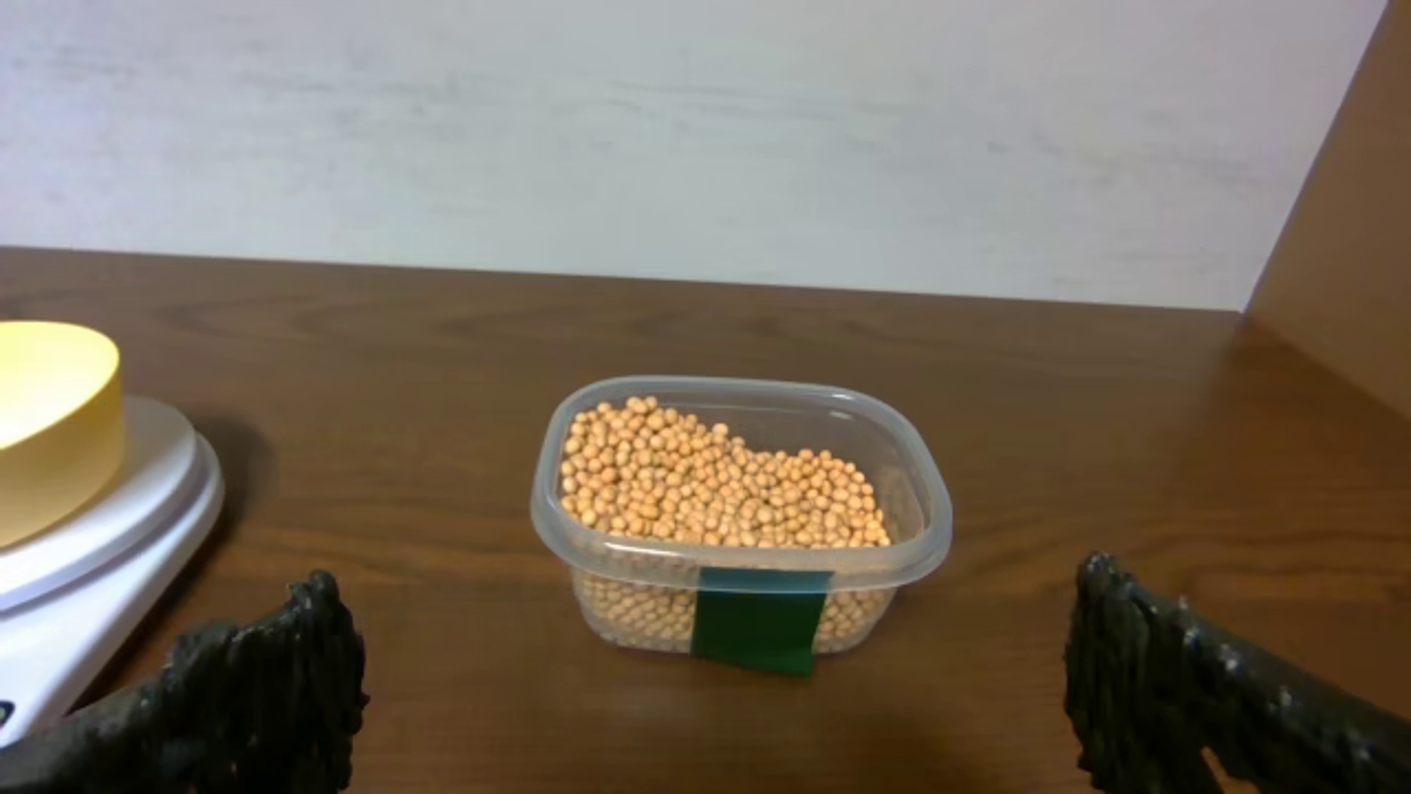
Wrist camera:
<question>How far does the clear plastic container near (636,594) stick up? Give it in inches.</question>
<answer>2.9</answer>
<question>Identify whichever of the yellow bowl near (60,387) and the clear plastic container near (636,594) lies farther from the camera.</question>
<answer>yellow bowl</answer>
